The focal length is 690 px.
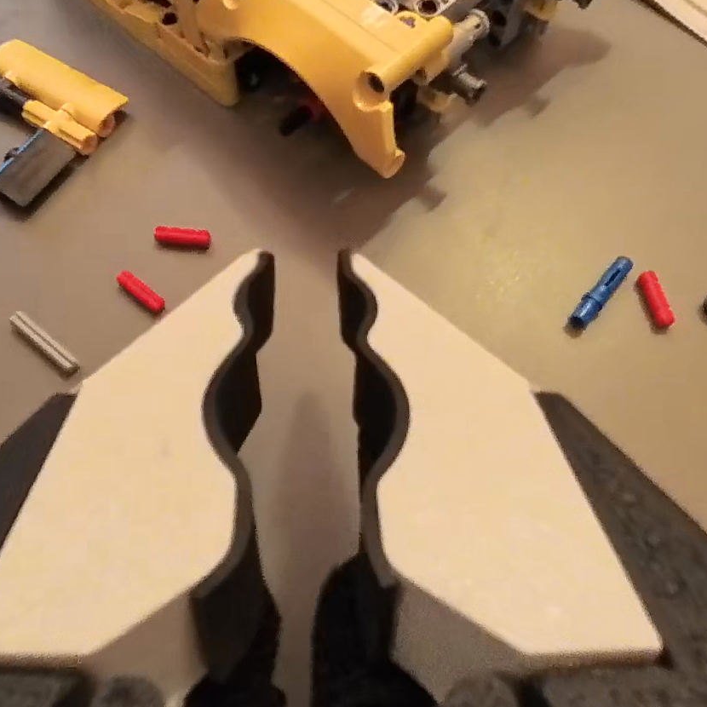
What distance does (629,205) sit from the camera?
200 mm

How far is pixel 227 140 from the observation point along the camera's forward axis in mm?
206

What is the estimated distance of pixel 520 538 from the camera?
7.6 centimetres

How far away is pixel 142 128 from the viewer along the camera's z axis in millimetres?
207

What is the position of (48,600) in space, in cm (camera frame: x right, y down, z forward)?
(-3.0, 2.4, 6.7)

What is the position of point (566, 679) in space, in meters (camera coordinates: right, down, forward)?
(0.019, 0.029, 0.064)

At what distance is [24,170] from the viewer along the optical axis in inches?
7.55

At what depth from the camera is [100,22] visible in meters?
0.22

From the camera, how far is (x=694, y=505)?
6.64 inches

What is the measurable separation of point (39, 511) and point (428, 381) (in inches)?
2.09

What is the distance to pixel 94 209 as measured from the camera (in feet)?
0.64

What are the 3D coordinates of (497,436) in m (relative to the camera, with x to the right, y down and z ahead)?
(0.018, 0.010, 0.089)

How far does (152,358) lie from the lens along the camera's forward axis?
0.330ft
